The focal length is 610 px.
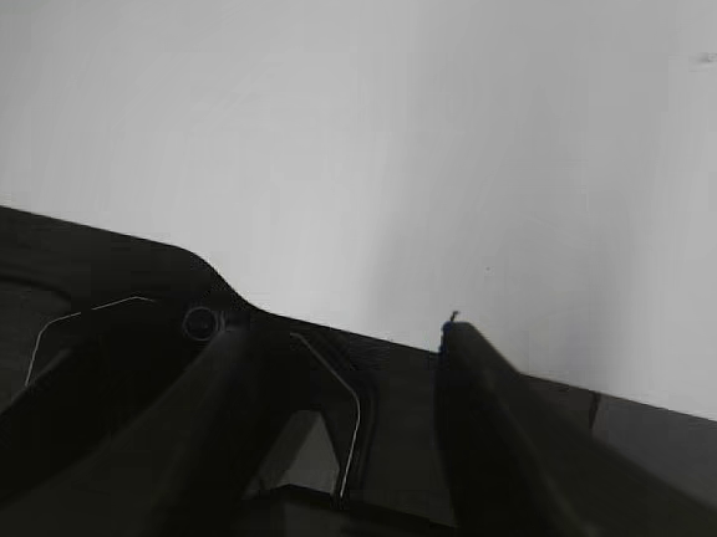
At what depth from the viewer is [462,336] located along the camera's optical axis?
11.1cm

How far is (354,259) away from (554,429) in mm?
259

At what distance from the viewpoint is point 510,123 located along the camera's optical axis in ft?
1.065

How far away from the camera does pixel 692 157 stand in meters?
0.315

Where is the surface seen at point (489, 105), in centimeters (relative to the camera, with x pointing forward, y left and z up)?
(32.5, -7.0, 8.8)

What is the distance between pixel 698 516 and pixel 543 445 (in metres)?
0.019

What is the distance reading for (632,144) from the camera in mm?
318

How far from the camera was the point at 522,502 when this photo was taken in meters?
0.073

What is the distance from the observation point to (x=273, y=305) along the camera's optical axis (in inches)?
13.59

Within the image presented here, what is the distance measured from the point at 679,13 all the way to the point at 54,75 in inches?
13.54

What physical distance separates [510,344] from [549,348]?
20mm

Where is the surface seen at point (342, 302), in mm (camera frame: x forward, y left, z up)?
(341, 9, -19)

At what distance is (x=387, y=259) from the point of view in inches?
13.25

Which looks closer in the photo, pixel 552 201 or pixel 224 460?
pixel 224 460

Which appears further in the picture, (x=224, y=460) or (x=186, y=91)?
(x=186, y=91)

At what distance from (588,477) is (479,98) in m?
0.282

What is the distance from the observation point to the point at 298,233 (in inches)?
13.45

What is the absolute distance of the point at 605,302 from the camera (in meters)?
0.325

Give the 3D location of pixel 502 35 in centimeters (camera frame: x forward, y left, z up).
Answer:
(32.2, -7.6, 12.4)

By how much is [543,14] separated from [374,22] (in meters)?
0.089
